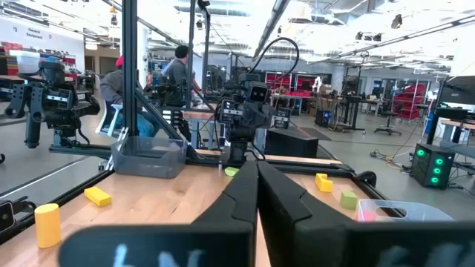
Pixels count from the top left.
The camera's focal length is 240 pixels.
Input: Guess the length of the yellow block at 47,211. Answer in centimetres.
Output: around 6.8 centimetres
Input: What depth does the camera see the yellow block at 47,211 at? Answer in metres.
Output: 0.372 metres.
